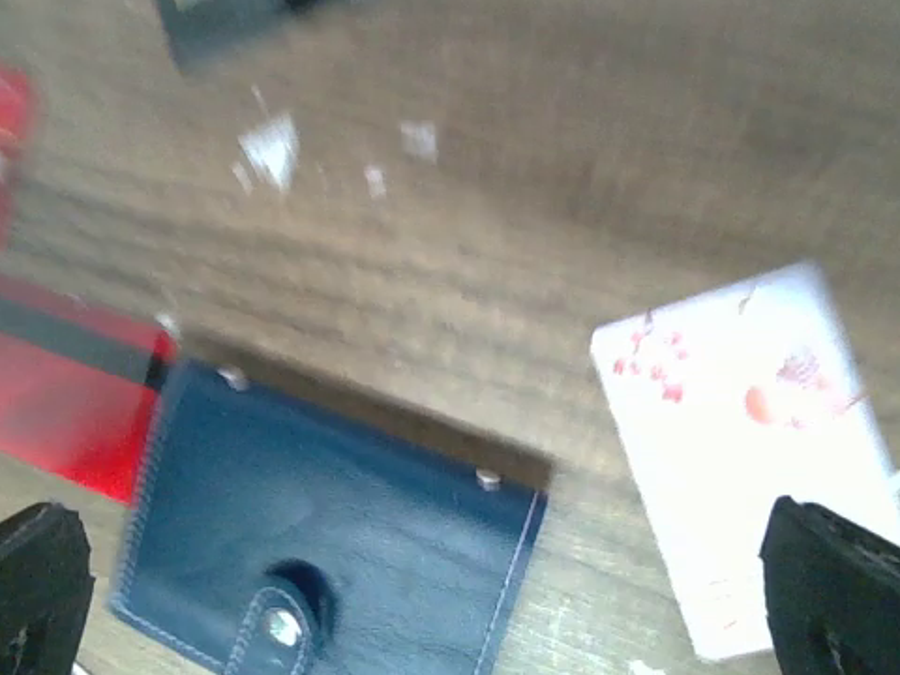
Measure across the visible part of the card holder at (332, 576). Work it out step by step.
Real size ≈ 10.2 cm
Edge pixels: (137, 507), (502, 634)
Size in pixels = √((502 − 137)² + (634 − 507)²) = 386 px
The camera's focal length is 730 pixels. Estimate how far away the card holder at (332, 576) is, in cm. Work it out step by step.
Distance from the camera = focal length × real size / size in pixels = 730 × 10.2 / 386 = 19.3 cm
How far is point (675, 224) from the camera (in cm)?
17.7
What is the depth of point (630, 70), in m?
0.178
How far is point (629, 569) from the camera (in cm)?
18.3
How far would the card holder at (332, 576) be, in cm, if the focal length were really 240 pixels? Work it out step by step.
Distance from the camera = focal length × real size / size in pixels = 240 × 10.2 / 386 = 6.3 cm
